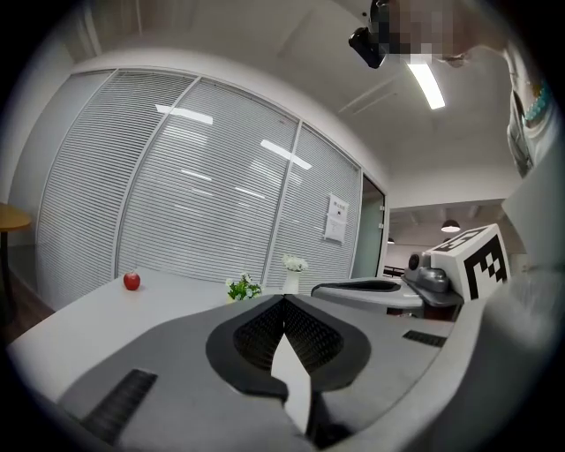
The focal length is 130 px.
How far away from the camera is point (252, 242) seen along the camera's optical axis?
39.25 inches

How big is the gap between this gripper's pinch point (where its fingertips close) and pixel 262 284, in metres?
0.988

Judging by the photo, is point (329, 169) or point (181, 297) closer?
point (181, 297)

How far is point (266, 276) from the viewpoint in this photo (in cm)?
101.0

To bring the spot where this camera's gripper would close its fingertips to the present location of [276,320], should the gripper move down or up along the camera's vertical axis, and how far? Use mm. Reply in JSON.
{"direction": "down", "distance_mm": 19}

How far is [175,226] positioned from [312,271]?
1.208 m

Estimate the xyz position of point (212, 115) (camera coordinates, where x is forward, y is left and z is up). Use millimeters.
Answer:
(836, 594, 934)

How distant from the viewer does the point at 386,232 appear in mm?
2077

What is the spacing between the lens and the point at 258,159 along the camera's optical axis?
3.377 ft

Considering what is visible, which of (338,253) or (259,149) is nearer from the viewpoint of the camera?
(259,149)

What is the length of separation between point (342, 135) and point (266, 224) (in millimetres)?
1701

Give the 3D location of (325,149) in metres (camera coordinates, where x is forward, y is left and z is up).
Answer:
(1.416, -0.496, 0.921)

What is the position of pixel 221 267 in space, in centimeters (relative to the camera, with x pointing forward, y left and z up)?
(87.7, 44.5, -28.7)

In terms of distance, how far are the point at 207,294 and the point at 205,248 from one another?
0.325m

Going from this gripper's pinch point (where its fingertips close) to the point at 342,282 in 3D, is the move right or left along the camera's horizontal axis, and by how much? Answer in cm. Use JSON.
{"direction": "right", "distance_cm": 5.7}

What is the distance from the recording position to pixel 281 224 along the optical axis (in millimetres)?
1114

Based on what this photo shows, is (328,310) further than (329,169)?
No

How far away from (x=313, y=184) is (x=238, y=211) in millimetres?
792

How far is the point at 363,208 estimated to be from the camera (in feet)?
8.129

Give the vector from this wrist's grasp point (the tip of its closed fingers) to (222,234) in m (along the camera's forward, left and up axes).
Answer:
(0.785, 0.438, 0.000)

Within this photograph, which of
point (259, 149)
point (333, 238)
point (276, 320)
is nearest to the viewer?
point (276, 320)

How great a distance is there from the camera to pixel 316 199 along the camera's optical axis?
1.309 meters

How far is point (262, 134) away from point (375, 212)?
7.780ft

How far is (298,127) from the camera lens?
3.974 feet

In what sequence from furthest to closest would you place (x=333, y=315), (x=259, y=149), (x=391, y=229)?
(x=391, y=229) → (x=259, y=149) → (x=333, y=315)

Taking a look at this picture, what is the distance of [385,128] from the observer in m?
1.872

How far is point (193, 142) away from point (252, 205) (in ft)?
2.191
